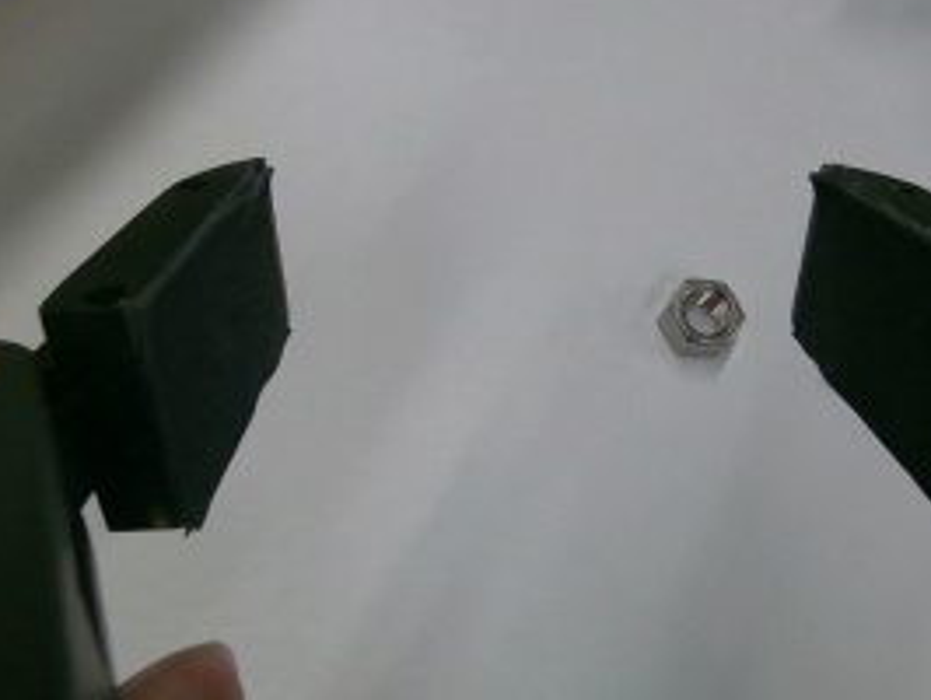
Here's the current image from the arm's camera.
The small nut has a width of 2.3 cm.
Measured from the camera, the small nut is 23.0 cm away.
